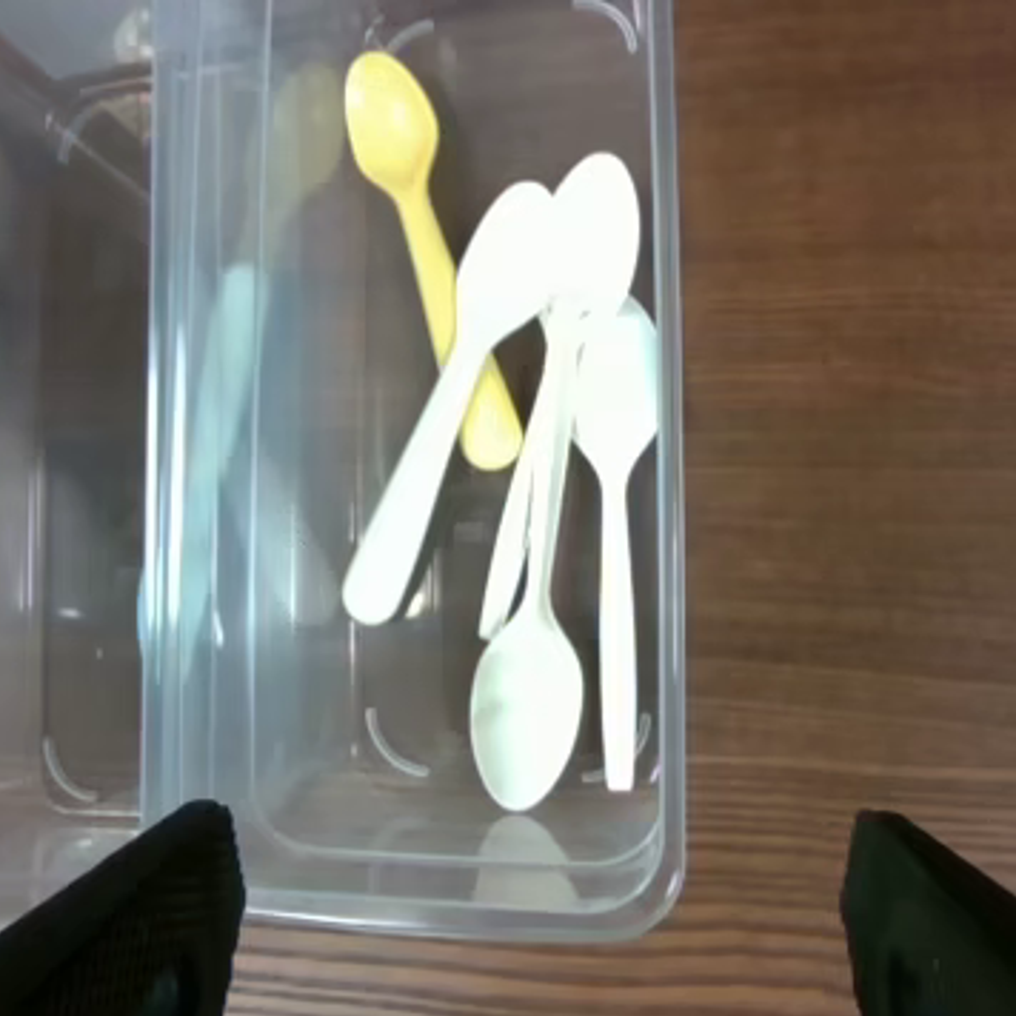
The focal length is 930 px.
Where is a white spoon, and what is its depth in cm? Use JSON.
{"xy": [506, 269], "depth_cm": 31.0}
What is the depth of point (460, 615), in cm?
32.4
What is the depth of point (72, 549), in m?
0.36
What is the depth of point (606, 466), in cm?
30.9
